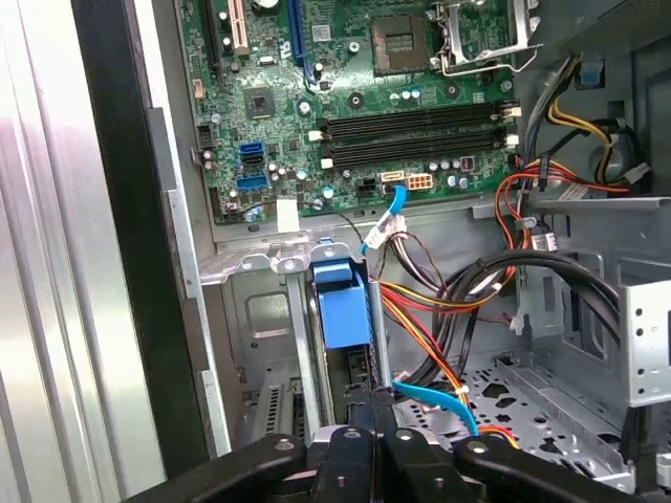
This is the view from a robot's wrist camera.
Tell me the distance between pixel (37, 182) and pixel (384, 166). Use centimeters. It's about 27.5 centimeters.
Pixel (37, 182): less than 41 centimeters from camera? yes
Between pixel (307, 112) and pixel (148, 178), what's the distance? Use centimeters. The distance is about 18.1 centimeters.
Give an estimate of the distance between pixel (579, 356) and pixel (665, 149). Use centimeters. About 18.1 centimeters apart.
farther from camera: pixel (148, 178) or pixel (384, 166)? That would be pixel (384, 166).
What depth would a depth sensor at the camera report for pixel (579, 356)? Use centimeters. Roughly 29.3 centimeters.
